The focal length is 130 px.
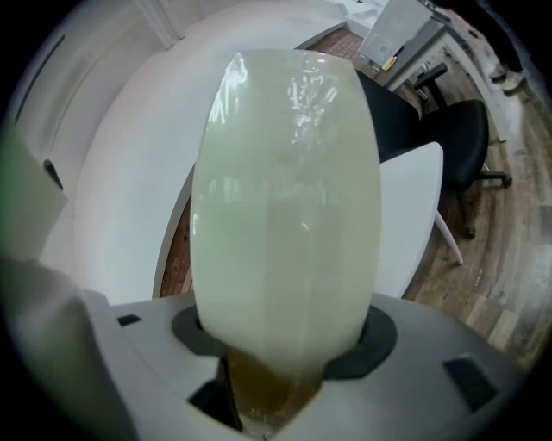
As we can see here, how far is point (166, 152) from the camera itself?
0.53 metres

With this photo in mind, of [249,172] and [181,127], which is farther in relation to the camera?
[181,127]

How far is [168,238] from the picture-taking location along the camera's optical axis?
0.61m

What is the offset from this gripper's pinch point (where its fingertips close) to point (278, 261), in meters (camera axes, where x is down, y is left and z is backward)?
(-0.037, -0.006, 0.059)

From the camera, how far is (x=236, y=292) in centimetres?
4.8

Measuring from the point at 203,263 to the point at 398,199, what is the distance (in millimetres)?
376

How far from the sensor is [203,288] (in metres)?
0.05

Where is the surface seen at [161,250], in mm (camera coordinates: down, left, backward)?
(171, 672, -579)

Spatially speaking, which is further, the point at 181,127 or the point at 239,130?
the point at 181,127

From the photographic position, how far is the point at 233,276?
0.05 metres

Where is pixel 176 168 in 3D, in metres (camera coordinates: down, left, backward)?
(-0.270, 0.537, -0.543)

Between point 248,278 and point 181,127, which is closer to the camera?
point 248,278

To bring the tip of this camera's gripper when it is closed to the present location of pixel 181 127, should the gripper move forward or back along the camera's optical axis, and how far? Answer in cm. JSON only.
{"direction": "forward", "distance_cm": 42.1}

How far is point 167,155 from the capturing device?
0.53 m

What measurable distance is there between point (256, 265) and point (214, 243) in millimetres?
19

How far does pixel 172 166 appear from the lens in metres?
0.54

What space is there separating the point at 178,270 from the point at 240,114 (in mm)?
1026

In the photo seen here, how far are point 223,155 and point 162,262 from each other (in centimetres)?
94.9

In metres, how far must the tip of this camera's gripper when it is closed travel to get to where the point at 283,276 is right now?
0.07

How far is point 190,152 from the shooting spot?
1.781ft

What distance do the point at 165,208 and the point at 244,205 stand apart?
0.78 m

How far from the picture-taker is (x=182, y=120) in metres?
0.53

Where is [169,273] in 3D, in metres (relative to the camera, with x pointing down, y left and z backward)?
(0.376, 0.777, -0.714)

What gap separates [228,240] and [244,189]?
0.02 metres
